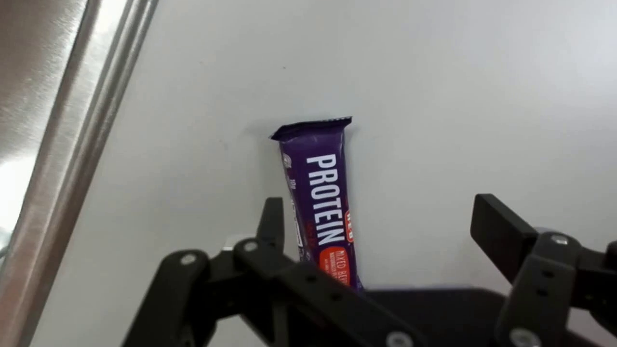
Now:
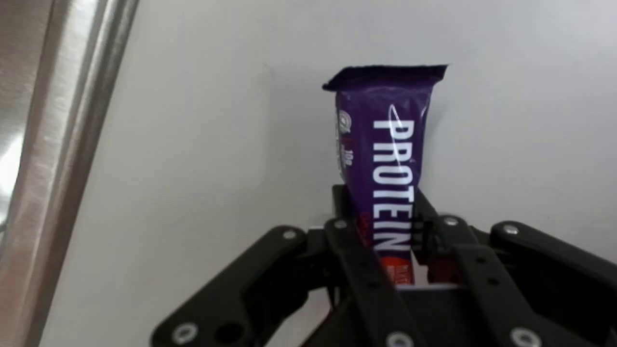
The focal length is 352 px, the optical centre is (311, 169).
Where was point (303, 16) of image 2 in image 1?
[249, 108]
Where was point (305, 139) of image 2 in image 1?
[251, 197]
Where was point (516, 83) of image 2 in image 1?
[413, 161]
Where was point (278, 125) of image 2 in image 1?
[230, 186]
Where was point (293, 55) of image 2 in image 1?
[242, 135]
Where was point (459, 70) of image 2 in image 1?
[369, 150]
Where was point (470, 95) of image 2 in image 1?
[378, 168]
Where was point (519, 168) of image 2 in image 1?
[421, 224]
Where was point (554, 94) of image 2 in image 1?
[443, 170]
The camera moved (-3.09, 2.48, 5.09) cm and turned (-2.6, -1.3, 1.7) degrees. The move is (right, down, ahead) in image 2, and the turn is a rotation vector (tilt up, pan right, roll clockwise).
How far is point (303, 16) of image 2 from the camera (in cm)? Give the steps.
Same point in image 1: (249, 108)
Lens distortion: small
Corrected for the turn = (249, 108) rotated by (2.6, 1.3, -1.7) degrees = (255, 93)
Parallax in y = 93 - 16 = 77 px
Pixels from centre = 93 - 169 = -76 px
Depth = (focal length * move down - pixels from centre * move ahead) / parallax = (352 * 2.48 - (-76) * 5.09) / 77 = (872.96 - (-386.84)) / 77 = 1259.8 / 77 = 16.4 cm
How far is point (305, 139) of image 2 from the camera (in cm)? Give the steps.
Same point in image 1: (251, 197)
Lens distortion: small
Corrected for the turn = (251, 197) rotated by (2.6, 1.3, -1.7) degrees = (260, 183)
Parallax in x = 260 - 305 = -45 px
Pixels from centre = 260 - 311 = -51 px
Depth = (focal length * move right - pixels from centre * move ahead) / parallax = (352 * (-3.09) - (-51) * 5.09) / (-45) = (-1087.68 - (-259.59)) / (-45) = -828.09 / (-45) = 18.4 cm
